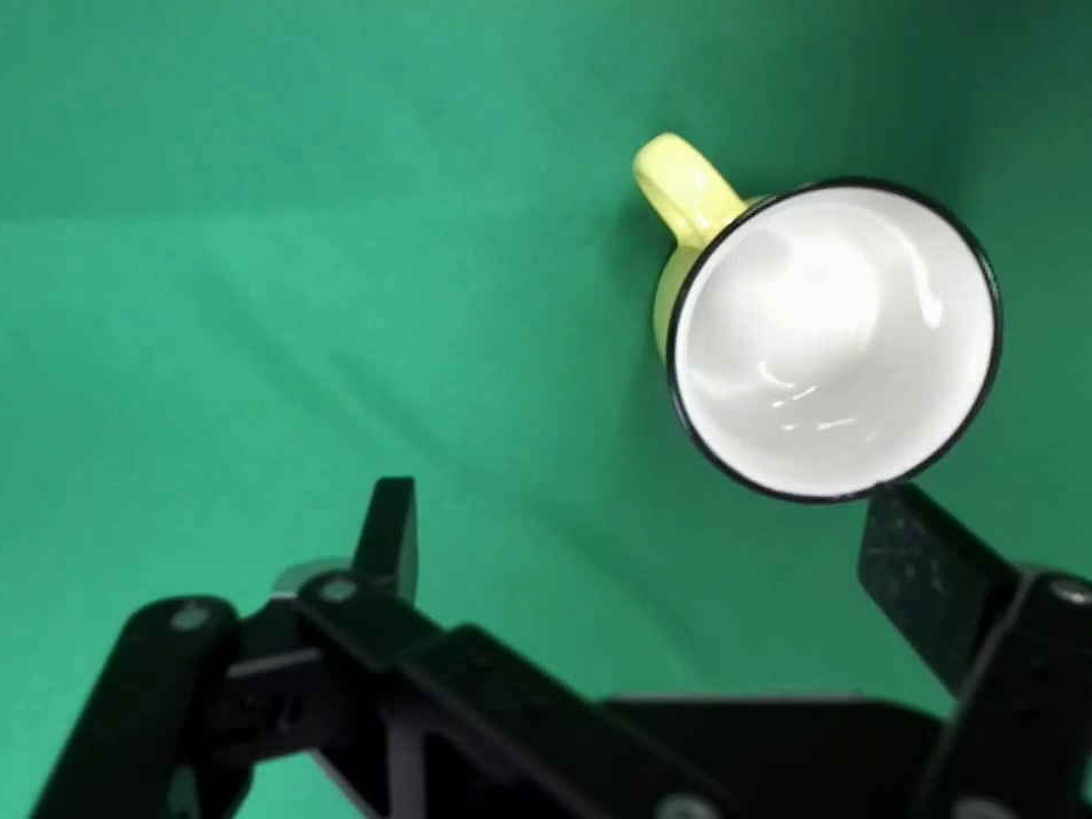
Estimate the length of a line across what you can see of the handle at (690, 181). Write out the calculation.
True span ≈ 2.4 cm
Opposite edges: (656, 212), (710, 164)
Apparent span = √((710 - 656)² + (212 - 164)²) = 72 px
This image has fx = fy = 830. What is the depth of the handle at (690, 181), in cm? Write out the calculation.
Distance from the camera = focal length × true span / apparent span = 830 × 2.4 / 72 = 27.7 cm
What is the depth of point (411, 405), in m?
0.35
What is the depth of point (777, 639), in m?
0.36
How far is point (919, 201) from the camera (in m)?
0.23
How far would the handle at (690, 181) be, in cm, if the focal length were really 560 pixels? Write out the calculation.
Distance from the camera = focal length × true span / apparent span = 560 × 2.4 / 72 = 18.7 cm
